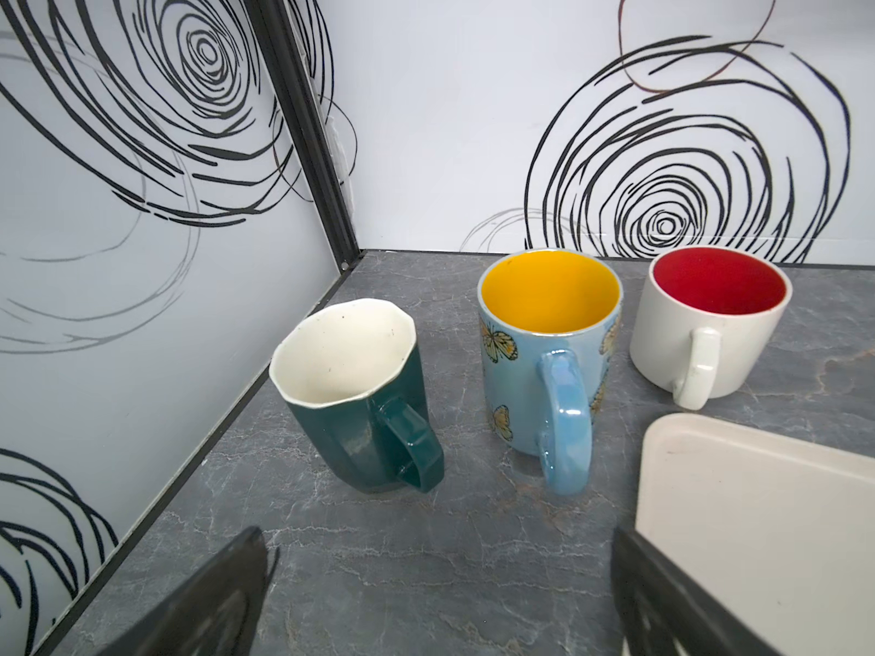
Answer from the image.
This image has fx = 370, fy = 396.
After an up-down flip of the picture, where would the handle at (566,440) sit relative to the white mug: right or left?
left
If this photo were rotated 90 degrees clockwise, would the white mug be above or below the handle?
below
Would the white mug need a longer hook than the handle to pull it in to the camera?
yes
